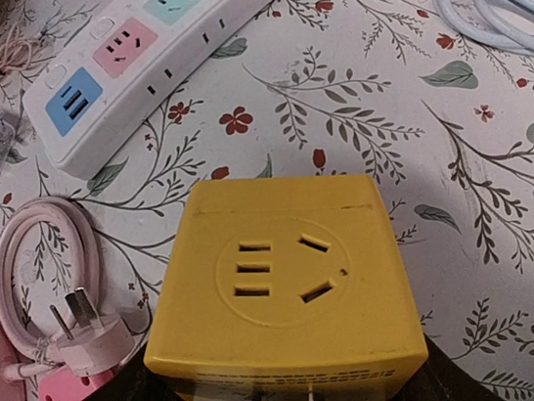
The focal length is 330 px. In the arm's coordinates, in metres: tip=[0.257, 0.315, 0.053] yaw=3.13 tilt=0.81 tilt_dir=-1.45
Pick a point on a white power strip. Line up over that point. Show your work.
White power strip: at (166, 23)
Going straight down, the gripper lands at: (288, 334)
Gap right in the picture: about -0.065 m
Gap up in the picture: about 0.148 m
Picture right, in the arm's axes = (cos(yaw), sin(yaw)) = (cos(3.13), sin(3.13)) = (-1.000, 0.012)
Picture up, in the arm's axes = (-sin(yaw), cos(yaw)) = (-0.012, -1.000)
Move = gap right * picture right + gap up * picture up = -0.065 * (-1.000, 0.012) + 0.148 * (-0.012, -1.000) = (0.063, -0.149) m
New position = tip + move = (0.257, 0.315) + (0.063, -0.149) = (0.320, 0.166) m
Distance to move = sqrt(0.063^2 + (-0.149)^2) = 0.162 m
Lined up before the move (within 0.02 m)? 0.162 >= 0.02, so no
